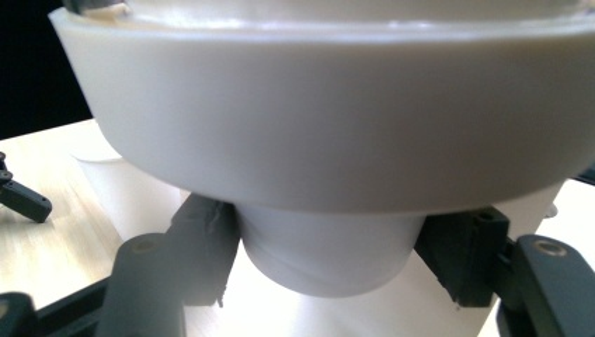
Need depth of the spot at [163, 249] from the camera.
2.5 inches.
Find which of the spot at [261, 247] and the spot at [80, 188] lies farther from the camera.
The spot at [80, 188].
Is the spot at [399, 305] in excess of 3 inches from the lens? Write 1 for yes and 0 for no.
1
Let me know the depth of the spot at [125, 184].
8.9 inches.
